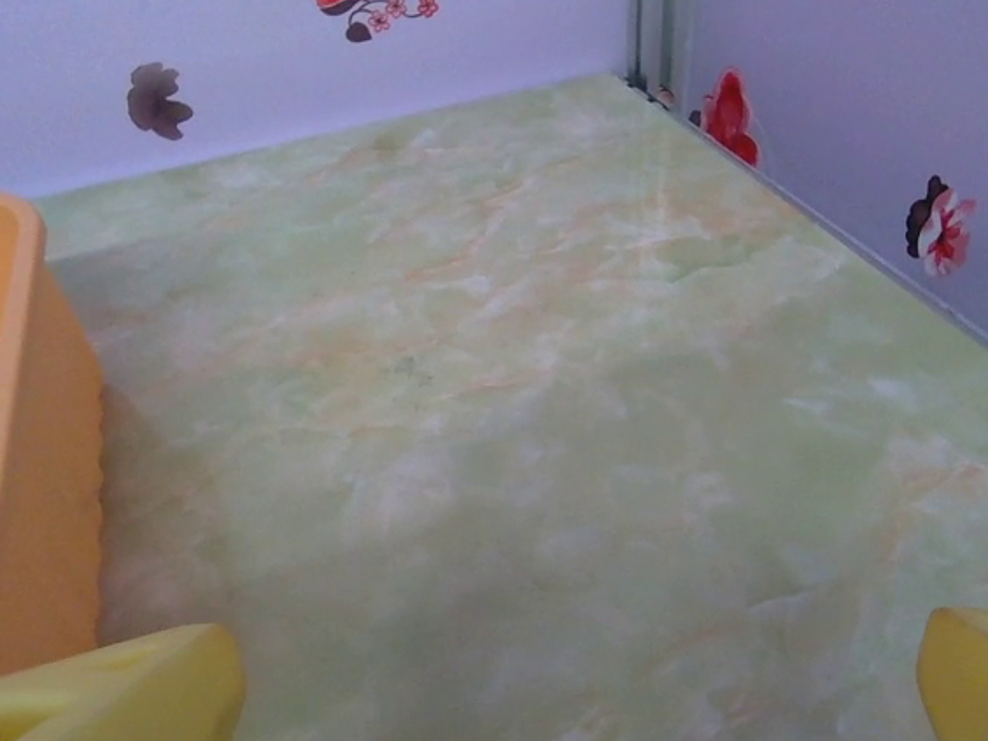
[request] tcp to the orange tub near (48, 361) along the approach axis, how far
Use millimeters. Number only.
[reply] 100
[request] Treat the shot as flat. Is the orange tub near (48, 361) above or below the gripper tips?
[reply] above
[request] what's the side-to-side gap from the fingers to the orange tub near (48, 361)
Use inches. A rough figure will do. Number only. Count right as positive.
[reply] -6
